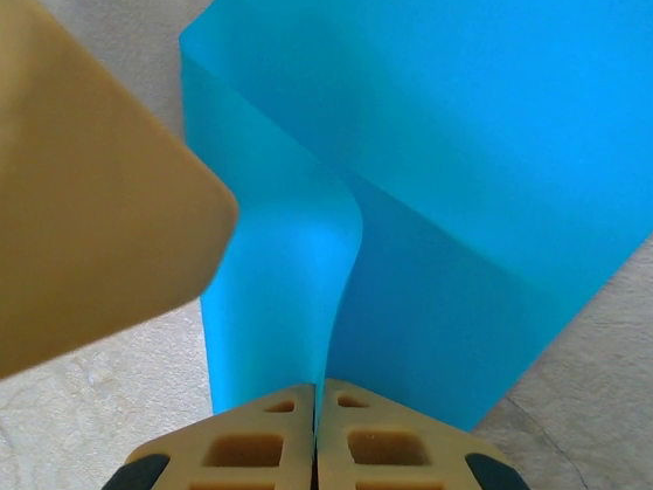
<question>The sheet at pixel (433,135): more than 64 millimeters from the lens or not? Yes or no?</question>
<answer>yes</answer>
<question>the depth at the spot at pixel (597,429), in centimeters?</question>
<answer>~7.8 centimeters</answer>
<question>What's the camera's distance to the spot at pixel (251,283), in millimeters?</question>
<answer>~102 millimeters</answer>
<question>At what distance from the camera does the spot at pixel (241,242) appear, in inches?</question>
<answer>~4.0 inches</answer>
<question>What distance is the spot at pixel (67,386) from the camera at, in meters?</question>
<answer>~0.124 meters</answer>
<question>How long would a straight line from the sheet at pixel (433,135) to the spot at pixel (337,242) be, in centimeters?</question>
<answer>~2.8 centimeters</answer>
